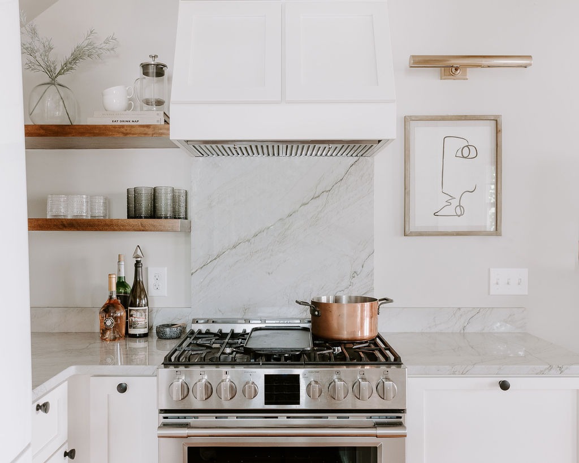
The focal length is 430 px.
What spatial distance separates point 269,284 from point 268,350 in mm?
506

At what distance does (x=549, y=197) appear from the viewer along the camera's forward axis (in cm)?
201

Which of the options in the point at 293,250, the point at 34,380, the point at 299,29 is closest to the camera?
the point at 34,380

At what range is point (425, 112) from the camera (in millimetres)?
2016

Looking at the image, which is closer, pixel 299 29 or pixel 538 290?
pixel 299 29

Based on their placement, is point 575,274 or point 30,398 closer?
point 30,398

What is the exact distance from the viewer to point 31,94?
6.12 ft

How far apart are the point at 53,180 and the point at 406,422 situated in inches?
72.8

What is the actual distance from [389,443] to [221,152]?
4.35ft

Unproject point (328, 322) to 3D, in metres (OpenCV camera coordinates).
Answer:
(0.15, 0.35, 1.65)

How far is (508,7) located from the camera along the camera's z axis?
2.01m

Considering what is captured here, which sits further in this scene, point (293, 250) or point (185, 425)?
point (293, 250)

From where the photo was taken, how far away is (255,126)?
1.60 metres

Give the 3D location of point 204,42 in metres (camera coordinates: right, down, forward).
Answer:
(-0.32, -0.72, 1.64)

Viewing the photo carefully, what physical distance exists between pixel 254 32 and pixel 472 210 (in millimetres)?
1243

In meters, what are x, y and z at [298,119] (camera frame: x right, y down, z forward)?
(0.03, -0.42, 1.59)

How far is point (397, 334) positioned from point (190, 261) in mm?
1029

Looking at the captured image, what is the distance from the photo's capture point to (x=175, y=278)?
2.04m

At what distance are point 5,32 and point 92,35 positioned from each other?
1301mm

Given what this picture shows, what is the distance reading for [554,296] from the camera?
202 cm

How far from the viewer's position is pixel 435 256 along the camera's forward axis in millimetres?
2021

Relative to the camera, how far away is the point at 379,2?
1.68 metres

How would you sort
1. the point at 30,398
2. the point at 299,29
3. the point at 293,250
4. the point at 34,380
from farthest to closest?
the point at 293,250 > the point at 299,29 > the point at 34,380 > the point at 30,398
